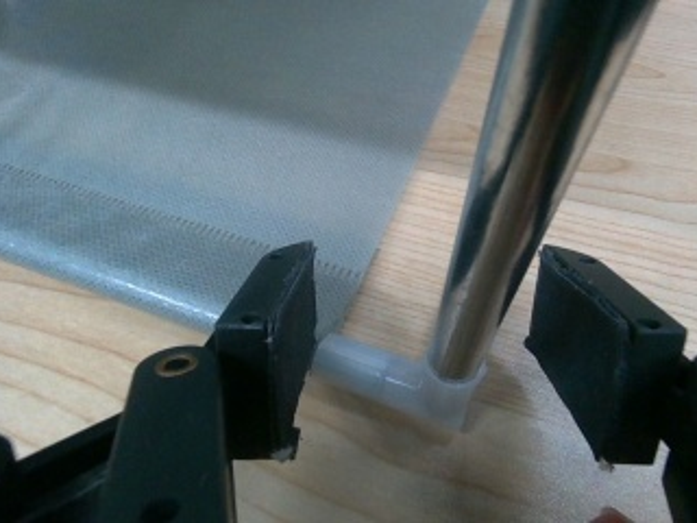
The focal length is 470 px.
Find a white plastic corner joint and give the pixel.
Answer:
(430, 393)

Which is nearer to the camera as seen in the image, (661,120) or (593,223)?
(593,223)

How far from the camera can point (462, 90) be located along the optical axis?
0.178m

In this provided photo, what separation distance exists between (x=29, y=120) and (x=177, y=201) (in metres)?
0.072

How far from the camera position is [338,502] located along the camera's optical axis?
10.0cm

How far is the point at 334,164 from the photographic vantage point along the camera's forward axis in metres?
0.156

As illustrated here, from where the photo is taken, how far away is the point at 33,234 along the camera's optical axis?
0.142 metres

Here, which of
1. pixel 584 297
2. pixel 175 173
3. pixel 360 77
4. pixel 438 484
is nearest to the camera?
pixel 584 297

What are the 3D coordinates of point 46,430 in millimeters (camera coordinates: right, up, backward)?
(-69, -39, -112)

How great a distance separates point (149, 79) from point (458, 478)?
0.574ft

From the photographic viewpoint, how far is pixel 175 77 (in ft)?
0.609

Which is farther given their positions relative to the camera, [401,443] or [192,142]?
[192,142]

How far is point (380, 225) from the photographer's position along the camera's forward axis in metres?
0.141

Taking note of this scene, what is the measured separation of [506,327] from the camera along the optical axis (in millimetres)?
122

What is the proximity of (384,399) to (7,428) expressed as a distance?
0.285 ft

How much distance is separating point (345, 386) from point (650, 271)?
0.093 meters

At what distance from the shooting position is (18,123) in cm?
17.3

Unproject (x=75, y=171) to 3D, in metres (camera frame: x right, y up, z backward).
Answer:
(-0.088, 0.029, -0.158)
